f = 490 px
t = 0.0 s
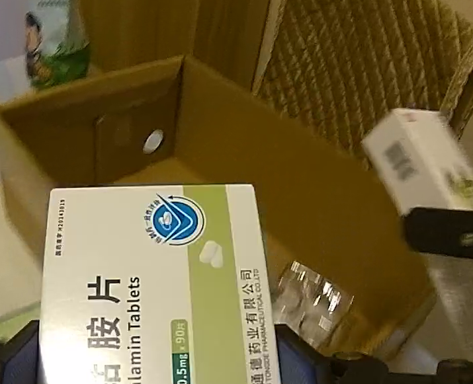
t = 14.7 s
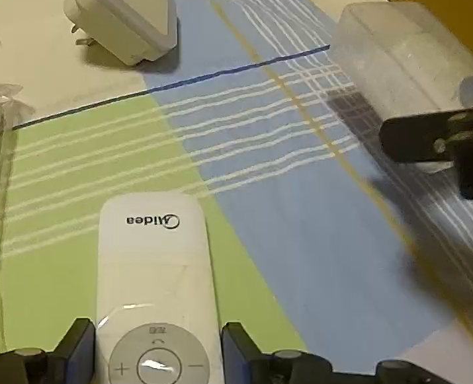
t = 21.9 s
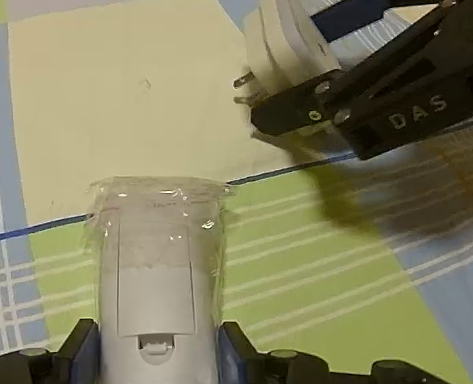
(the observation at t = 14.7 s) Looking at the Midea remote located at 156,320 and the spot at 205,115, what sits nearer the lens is the Midea remote located at 156,320.
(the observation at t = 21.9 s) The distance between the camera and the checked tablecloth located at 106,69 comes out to 0.263 meters.
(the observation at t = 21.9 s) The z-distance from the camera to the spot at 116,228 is 0.170 meters.
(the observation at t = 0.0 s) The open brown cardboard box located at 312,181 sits 0.432 meters from the camera.
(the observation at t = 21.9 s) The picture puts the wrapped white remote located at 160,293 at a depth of 0.154 meters.
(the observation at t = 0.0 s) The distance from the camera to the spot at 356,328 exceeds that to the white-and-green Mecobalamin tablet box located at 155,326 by 0.287 meters.
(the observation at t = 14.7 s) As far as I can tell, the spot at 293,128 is 0.250 meters from the camera.
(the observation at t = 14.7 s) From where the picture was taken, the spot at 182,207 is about 0.186 meters away.
